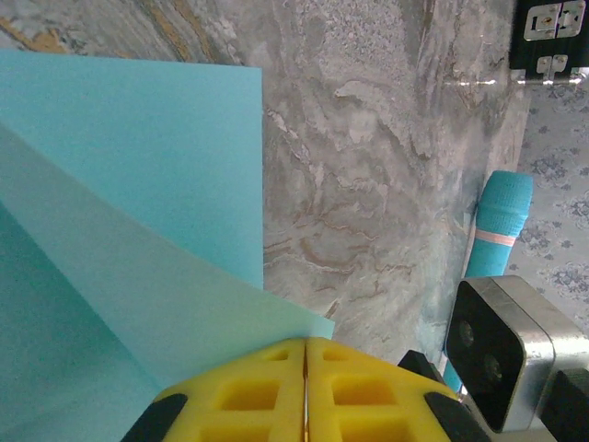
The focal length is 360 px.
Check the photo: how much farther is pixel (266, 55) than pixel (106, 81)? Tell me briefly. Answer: 34 mm more distance.
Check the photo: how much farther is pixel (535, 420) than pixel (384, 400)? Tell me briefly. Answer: 49 mm more distance.
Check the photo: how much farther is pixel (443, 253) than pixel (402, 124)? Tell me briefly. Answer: 112 mm more distance.
